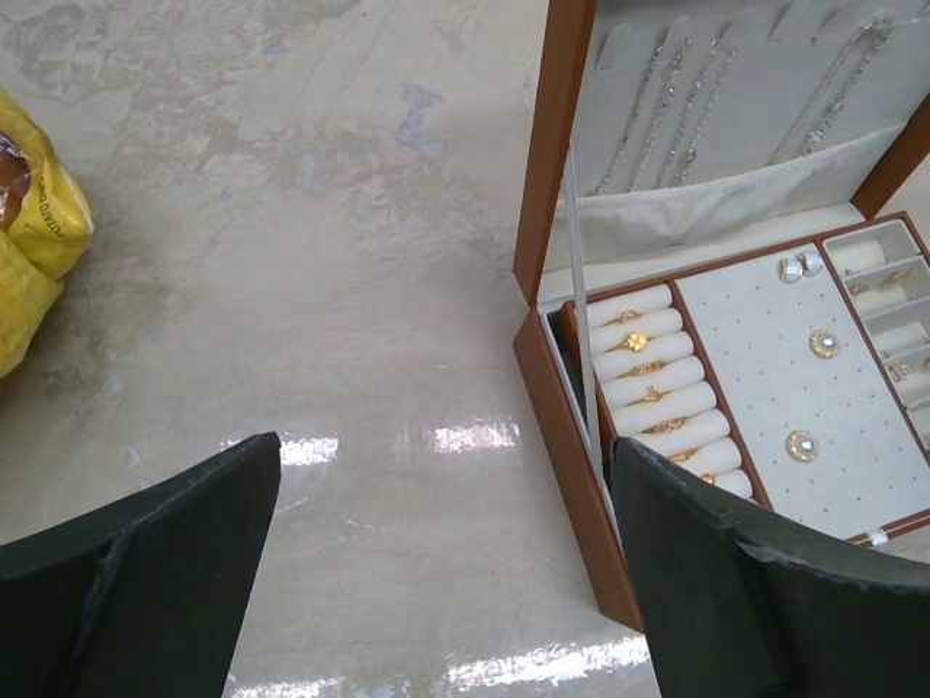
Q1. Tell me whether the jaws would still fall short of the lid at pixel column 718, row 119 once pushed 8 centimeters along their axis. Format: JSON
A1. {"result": true}

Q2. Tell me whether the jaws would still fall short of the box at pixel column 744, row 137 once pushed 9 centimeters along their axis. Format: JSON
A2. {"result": true}

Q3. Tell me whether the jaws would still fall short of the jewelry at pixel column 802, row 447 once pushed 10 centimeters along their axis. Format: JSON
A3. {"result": false}

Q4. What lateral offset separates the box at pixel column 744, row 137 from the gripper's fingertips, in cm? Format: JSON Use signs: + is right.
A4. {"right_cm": 14.1}

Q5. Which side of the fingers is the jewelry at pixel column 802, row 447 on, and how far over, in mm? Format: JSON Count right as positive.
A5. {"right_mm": 175}

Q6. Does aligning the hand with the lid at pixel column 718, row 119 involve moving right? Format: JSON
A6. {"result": true}

